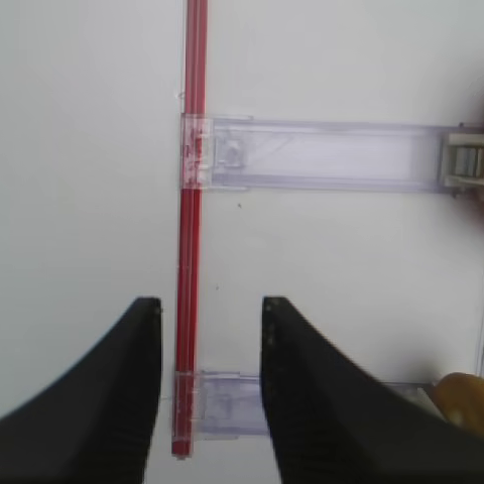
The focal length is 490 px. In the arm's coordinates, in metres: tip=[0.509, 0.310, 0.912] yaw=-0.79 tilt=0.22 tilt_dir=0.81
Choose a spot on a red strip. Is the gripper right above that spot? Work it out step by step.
Red strip: pixel (190, 202)
Where the gripper would land: (209, 229)
Gap right in the image ~ -0.010 m
Gap up in the image ~ 0.016 m
Image right, in the arm's axes = (cos(yaw), sin(yaw)) = (cos(-0.79), sin(-0.79)) = (0.704, -0.710)
Image up, in the arm's axes = (-sin(yaw), cos(yaw)) = (0.710, 0.704)
Move = gap right * image right + gap up * image up = -0.010 * (0.704, -0.710) + 0.016 * (0.710, 0.704) = (0.004, 0.018) m
Target = tip + move = (0.509, 0.310) + (0.004, 0.018) = (0.513, 0.328) m
Distance to move = sqrt(0.004**2 + 0.018**2) = 0.018 m
Lined up (within 0.02 m)? 0.018 < 0.02, so yes
